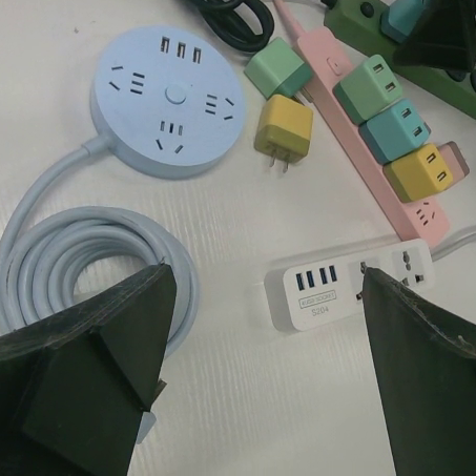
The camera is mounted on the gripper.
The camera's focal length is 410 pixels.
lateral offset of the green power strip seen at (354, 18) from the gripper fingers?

7.1 centimeters right

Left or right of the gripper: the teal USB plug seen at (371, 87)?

right

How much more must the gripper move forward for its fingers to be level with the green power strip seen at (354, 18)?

32.3 centimeters

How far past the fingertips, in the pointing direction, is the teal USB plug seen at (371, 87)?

21.4 centimeters

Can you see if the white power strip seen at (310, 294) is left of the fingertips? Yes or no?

no

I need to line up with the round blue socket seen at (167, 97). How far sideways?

7.7 centimeters left

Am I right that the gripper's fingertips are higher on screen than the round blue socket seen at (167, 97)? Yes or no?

no

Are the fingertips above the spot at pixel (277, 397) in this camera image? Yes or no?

yes

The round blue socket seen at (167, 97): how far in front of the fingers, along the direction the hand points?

16.9 centimeters

